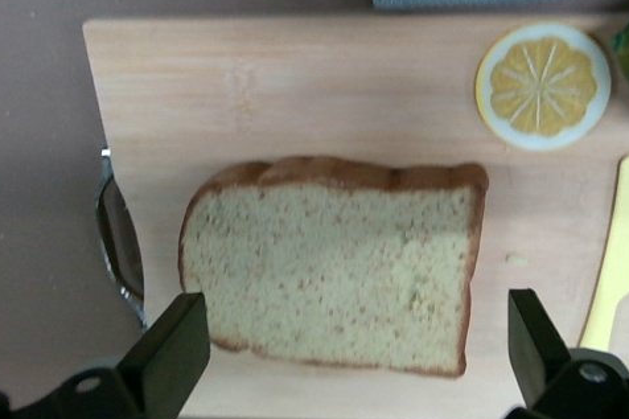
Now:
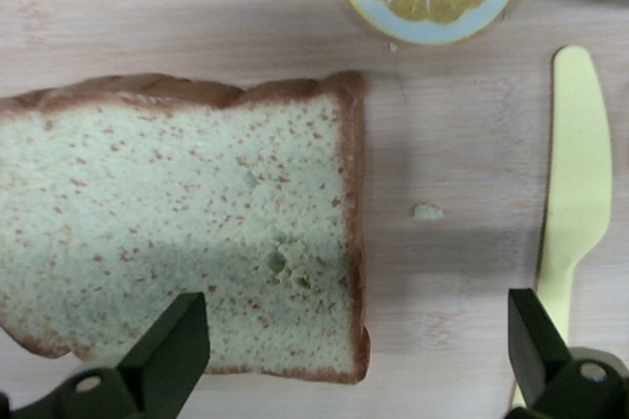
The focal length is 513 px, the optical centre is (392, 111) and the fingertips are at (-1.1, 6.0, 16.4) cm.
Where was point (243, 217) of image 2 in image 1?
[394, 263]
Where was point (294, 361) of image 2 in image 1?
[413, 361]
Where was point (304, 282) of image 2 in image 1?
[430, 308]
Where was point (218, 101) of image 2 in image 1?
[388, 185]
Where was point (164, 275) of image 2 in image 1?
[329, 300]
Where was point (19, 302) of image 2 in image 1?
[216, 313]
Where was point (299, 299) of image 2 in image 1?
[425, 319]
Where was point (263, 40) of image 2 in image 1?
[414, 137]
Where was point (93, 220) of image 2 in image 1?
[283, 260]
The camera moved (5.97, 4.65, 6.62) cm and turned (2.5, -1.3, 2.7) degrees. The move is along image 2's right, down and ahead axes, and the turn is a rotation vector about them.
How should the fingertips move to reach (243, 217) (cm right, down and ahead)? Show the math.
In image 1: (394, 263)
Lens distortion: small
Without the rotation = (394, 263) rotated by (-2.5, 1.3, -2.7) degrees = (414, 287)
Parallax in x = 414 − 243 = 171 px
Pixels from centre = 414 − 392 = 22 px
Depth = (focal length × move right − pixels from centre × move ahead) / parallax = (513 × 5.97 − 22 × 6.62) / 171 = (3062.61 − 145.64) / 171 = 2916.97 / 171 = 17.1 cm
Right of the camera = (x − centre x) × depth / focal length = (243 − 392) × 17.1 / 513 = -5.0 cm
Down from the camera = (y − centre y) × depth / focal length = (217 − 111) × 17.1 / 513 = 3.5 cm
Offset = (right, down, depth) − fingertips = (-5.0, 3.5, 17.1) − (-1.1, 6.0, 16.4) = (-3.9, -2.5, 0.7) cm
Between the fingers? no
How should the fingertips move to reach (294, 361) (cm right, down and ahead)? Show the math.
In image 1: (413, 361)
Lens distortion: small
Without the rotation = (413, 361) rotated by (-2.5, 1.3, -2.7) degrees = (438, 388)
Parallax in x = 438 − 294 = 144 px
Pixels from centre = 438 − 392 = 46 px
Depth = (focal length × move right − pixels from centre × move ahead) / parallax = (513 × 5.97 − 46 × 6.62) / 144 = (3062.61 − 304.52) / 144 = 2758.09 / 144 = 19.2 cm
Right of the camera = (x − centre x) × depth / focal length = (294 − 392) × 19.2 / 513 = -3.7 cm
Down from the camera = (y − centre y) × depth / focal length = (361 − 111) × 19.2 / 513 = 9.4 cm
Offset = (right, down, depth) − fingertips = (-3.7, 9.4, 19.2) − (-1.1, 6.0, 16.4) = (-2.6, 3.4, 2.8) cm
Between the fingers? no
